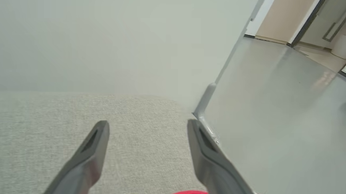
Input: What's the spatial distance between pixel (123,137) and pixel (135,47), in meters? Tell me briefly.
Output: My estimate is 0.412 m.
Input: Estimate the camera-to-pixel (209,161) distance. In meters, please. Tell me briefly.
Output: The camera is 0.083 m from pixel (209,161).
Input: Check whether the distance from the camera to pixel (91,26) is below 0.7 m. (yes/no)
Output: Yes
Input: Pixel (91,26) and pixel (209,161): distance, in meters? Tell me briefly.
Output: My estimate is 0.540 m.
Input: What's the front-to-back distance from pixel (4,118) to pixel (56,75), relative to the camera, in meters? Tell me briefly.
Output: Pixel (56,75) is 0.333 m farther back.
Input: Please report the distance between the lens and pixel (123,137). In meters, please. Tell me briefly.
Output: Roughly 0.261 m.
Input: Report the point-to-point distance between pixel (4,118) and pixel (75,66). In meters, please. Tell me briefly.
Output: Close to 0.374 m.
